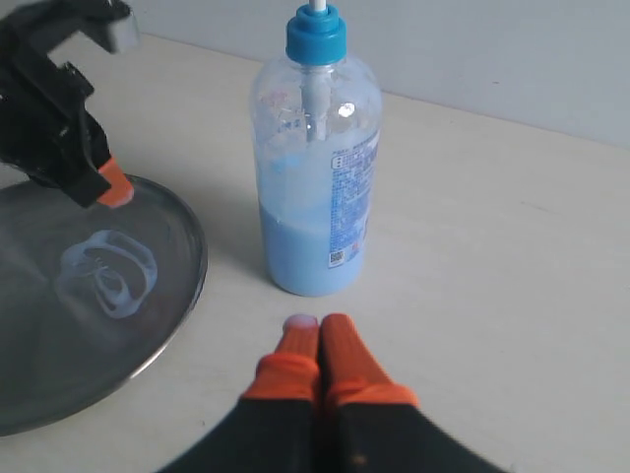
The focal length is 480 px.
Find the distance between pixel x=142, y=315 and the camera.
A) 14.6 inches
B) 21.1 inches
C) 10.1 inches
A
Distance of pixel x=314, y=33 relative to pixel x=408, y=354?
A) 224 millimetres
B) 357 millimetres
A
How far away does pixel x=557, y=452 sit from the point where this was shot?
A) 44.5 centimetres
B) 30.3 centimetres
B
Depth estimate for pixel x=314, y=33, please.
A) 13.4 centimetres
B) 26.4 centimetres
B
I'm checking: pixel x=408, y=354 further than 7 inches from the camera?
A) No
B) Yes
B
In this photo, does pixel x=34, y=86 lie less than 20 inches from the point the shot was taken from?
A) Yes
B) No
A
